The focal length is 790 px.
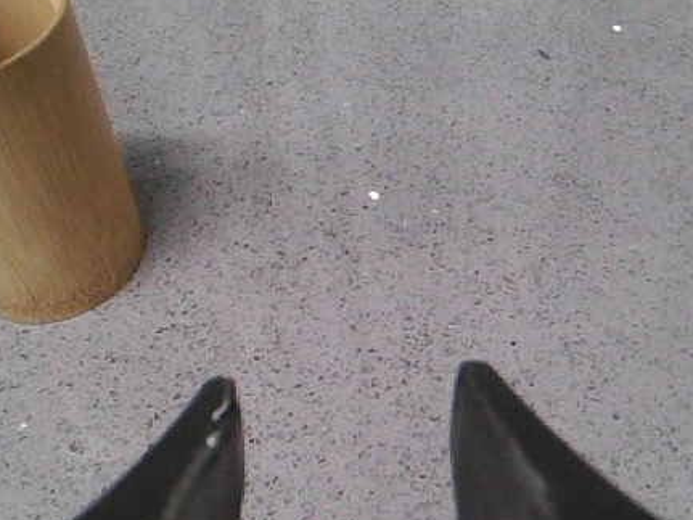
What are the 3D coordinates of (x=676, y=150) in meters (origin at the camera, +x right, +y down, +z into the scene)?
(0.169, -0.056, 0.406)

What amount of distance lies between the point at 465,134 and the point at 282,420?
0.619ft

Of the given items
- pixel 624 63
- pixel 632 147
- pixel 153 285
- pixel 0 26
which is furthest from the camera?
pixel 624 63

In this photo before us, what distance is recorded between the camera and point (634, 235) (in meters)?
0.370

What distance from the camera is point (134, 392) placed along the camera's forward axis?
12.70 inches

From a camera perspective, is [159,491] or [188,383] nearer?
[159,491]

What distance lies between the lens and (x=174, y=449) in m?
0.091

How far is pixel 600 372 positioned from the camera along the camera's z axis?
1.063 ft

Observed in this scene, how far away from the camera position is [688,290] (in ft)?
1.147

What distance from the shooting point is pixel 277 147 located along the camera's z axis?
41.6cm

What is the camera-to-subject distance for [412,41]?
1.556 ft

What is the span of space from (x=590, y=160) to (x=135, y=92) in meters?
0.253

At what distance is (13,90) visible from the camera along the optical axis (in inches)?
10.20

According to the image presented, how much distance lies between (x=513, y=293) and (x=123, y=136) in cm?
22.3

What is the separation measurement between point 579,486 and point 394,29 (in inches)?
17.07

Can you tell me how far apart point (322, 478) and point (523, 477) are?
225 mm

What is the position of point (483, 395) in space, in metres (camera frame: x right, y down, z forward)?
(0.017, 0.017, 0.103)

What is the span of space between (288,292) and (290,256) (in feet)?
0.067

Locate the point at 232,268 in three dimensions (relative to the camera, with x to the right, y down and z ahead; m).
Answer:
(-0.052, 0.004, 0.363)

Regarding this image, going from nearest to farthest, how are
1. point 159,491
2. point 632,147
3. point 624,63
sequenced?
point 159,491 < point 632,147 < point 624,63

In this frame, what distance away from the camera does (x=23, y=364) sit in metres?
0.332

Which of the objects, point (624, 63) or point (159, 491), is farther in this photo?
point (624, 63)

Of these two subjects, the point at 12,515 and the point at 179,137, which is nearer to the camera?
the point at 12,515
